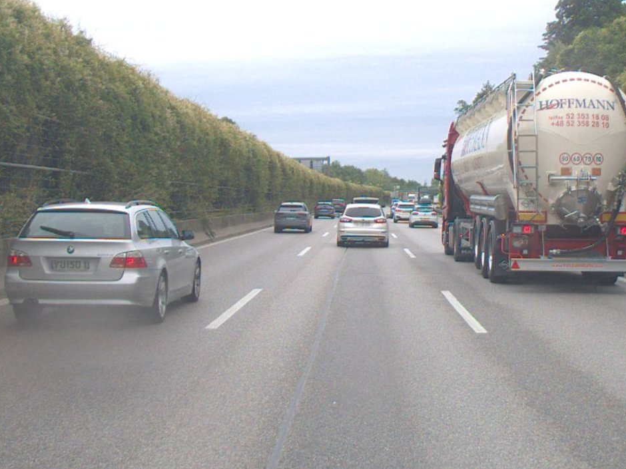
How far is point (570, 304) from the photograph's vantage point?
16544mm

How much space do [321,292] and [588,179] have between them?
4862mm

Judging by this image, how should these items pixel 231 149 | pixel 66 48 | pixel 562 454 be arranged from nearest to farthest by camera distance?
pixel 562 454, pixel 66 48, pixel 231 149

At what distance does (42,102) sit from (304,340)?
10.9 metres

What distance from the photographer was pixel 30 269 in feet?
37.4

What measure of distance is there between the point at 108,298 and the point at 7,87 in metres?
9.04

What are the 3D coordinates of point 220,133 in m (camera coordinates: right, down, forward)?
(-3.90, -4.11, 46.00)

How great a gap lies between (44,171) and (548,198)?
10.5 m

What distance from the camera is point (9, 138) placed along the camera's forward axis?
1986cm

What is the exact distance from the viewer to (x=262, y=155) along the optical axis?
209 feet

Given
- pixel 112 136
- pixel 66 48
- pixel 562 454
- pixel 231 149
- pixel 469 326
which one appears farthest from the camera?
pixel 231 149

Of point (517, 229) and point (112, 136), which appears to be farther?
point (112, 136)

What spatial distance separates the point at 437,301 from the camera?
16.9m

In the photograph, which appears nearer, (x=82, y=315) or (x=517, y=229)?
(x=82, y=315)

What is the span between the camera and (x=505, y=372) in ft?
32.3

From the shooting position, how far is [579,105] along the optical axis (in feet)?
57.3

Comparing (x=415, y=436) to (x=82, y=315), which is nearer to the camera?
(x=415, y=436)

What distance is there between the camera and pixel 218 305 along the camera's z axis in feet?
53.3

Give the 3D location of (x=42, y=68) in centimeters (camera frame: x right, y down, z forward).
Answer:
(-524, -308, 2122)

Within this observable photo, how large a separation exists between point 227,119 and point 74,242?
3820 centimetres

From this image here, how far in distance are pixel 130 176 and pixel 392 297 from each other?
46.5ft

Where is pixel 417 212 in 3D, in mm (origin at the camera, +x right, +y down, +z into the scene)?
(6515, -1302, 66520)

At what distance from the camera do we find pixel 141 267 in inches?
468
